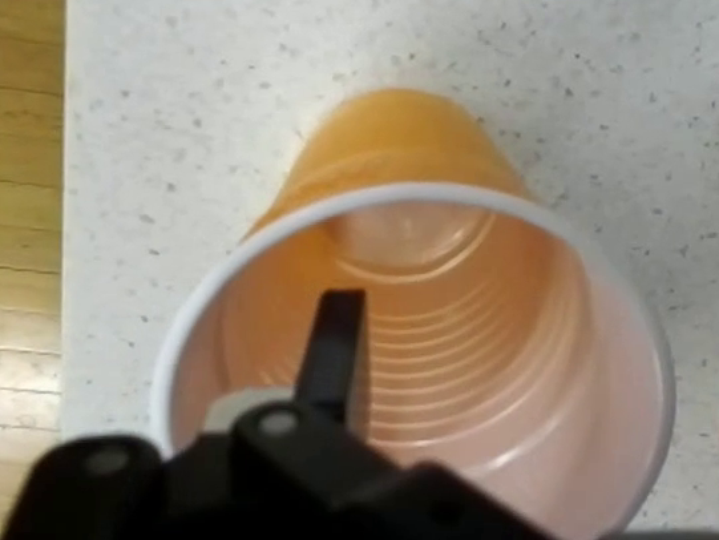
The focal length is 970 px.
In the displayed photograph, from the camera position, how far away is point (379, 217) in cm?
27.7

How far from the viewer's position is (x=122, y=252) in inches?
11.38

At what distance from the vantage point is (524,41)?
260 mm

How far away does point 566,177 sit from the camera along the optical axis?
0.279 metres

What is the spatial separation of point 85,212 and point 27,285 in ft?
3.432

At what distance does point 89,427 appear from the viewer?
31.5cm

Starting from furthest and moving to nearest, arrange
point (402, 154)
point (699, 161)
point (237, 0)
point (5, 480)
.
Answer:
point (5, 480), point (699, 161), point (237, 0), point (402, 154)

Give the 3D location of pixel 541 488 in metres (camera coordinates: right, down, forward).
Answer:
(0.038, 0.046, 0.204)

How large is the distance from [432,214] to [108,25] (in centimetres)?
10.1

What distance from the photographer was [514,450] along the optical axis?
215mm

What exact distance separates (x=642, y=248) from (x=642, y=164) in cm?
2.8

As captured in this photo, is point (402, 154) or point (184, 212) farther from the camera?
point (184, 212)

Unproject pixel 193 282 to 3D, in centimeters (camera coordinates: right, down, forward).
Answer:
(-4.9, 0.3, 29.3)

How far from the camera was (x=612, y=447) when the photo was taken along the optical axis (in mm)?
189

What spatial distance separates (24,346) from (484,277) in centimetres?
115.5

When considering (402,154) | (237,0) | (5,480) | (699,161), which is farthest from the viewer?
(5,480)

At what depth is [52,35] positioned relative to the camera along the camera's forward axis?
112.6 centimetres

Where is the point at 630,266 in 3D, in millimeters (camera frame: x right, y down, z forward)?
(83, -1, 292)

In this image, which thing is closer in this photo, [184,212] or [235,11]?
[235,11]

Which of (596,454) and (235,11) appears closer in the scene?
(596,454)

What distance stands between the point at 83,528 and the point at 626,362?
0.116 meters

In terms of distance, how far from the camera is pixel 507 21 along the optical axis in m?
0.258

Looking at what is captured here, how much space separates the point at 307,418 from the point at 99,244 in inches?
7.37
